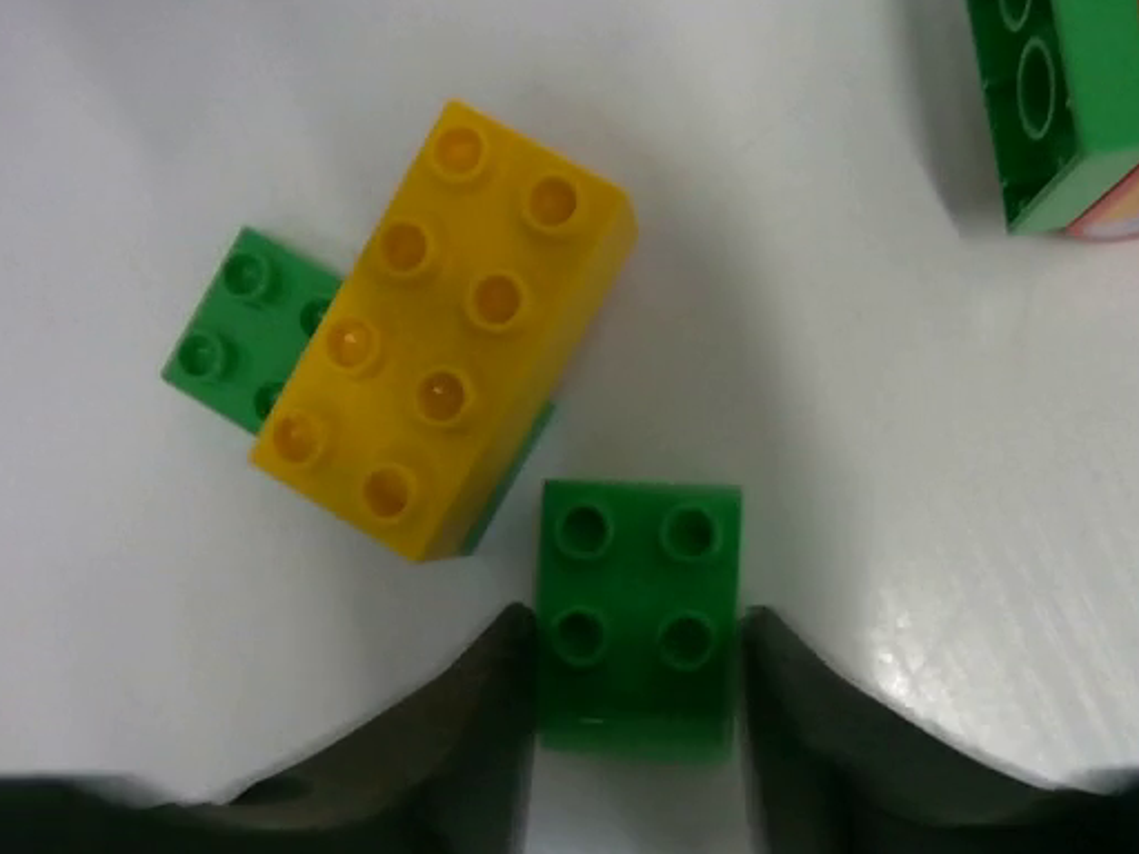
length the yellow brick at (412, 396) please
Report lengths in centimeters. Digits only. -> 6.3
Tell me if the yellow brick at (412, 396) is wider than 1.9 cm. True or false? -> True
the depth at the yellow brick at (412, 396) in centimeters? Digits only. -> 12.7
